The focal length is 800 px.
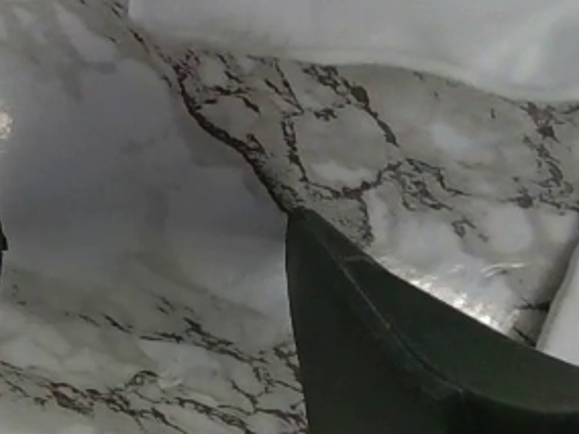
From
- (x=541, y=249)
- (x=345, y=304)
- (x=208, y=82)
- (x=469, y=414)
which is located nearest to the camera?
(x=469, y=414)

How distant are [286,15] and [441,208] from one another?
4.9cm

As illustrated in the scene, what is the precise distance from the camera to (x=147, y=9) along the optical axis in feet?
0.440

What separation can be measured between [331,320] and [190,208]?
0.050 metres

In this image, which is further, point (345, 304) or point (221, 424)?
point (221, 424)

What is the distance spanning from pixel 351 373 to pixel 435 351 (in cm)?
1.7

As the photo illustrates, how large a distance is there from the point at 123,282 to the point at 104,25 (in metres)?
0.052

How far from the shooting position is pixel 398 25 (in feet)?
0.467

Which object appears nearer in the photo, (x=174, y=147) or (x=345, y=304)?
(x=345, y=304)

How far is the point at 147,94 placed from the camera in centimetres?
14.3

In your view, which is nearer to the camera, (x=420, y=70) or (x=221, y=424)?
(x=420, y=70)

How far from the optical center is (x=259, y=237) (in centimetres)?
15.8

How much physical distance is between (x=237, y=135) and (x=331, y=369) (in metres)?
0.052

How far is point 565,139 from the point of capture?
0.155m

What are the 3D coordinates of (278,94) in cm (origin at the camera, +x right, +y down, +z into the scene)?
(-0.2, -2.2, 14.6)

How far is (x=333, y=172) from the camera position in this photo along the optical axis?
15.3 centimetres

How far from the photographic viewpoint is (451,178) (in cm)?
15.6

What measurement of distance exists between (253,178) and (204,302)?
1.12 inches

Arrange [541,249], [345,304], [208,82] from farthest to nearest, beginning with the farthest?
[541,249], [208,82], [345,304]

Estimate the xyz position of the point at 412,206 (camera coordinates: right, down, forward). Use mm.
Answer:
(23, -2, 158)

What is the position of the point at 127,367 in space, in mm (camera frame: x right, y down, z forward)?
(-34, 31, 167)

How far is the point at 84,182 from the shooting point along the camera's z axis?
0.489ft

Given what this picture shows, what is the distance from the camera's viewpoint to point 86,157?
147mm
